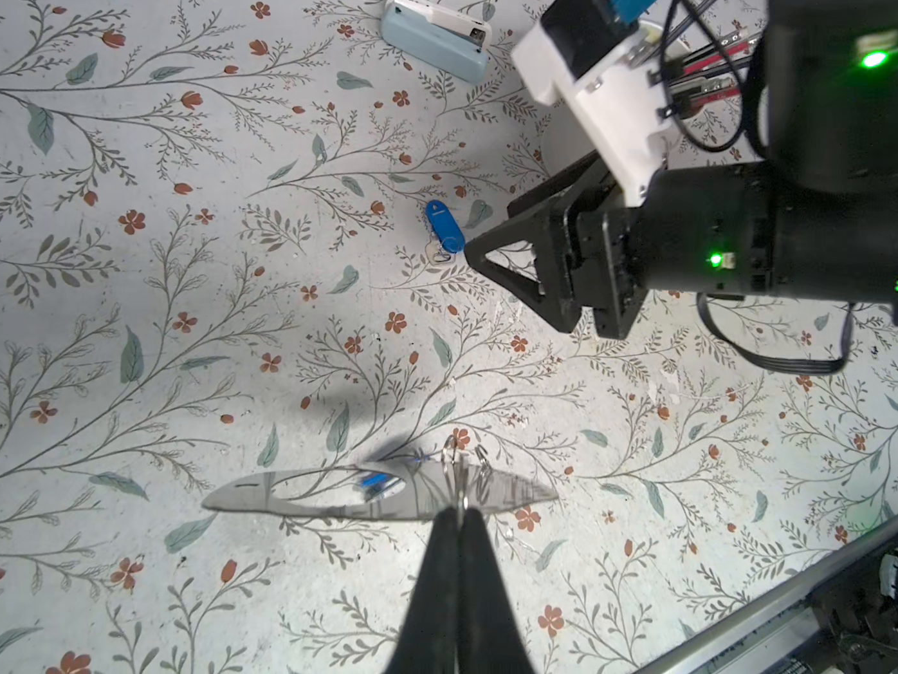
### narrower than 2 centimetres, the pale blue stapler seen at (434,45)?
No

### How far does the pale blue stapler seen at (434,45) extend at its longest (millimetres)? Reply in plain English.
The length of the pale blue stapler seen at (434,45) is about 104 millimetres.

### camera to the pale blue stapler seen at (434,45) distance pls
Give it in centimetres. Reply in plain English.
The camera is separated from the pale blue stapler seen at (434,45) by 40.3 centimetres.

